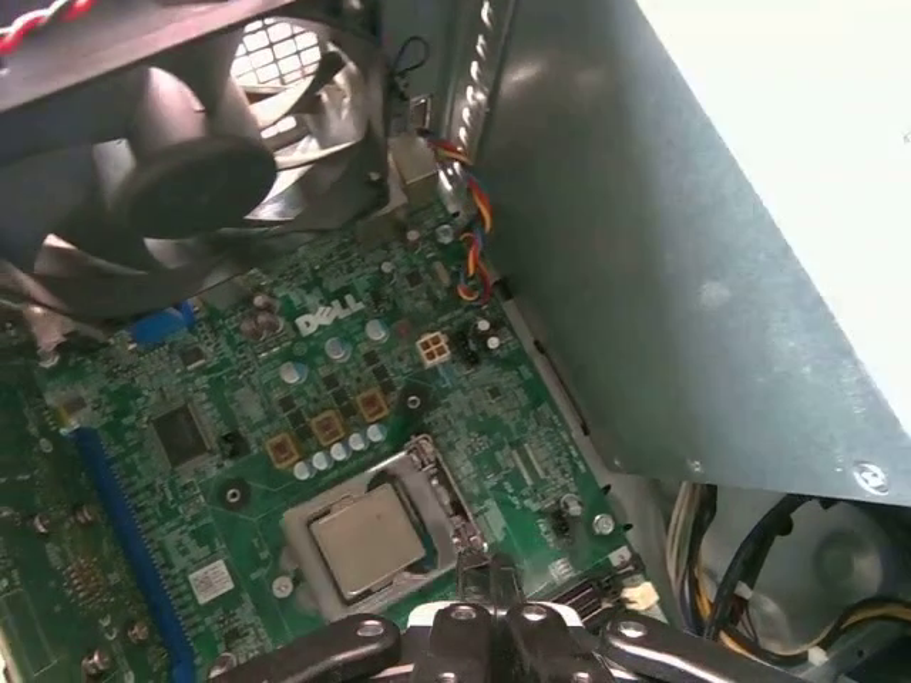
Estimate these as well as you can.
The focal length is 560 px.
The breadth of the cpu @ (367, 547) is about 3.4cm.
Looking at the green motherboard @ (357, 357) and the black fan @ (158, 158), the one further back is the green motherboard.
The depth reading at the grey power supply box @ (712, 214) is 10.6cm.
